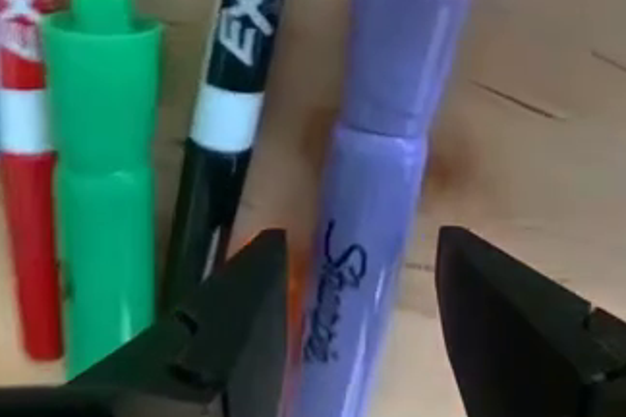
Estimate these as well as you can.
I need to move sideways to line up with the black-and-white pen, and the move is 22 millimetres left.
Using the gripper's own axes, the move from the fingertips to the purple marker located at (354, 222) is 3 millimetres left, 6 millimetres up and 2 millimetres back.
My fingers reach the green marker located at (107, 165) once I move 44 millimetres left, 16 millimetres up and 0 millimetres back.
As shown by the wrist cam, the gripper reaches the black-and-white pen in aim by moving up.
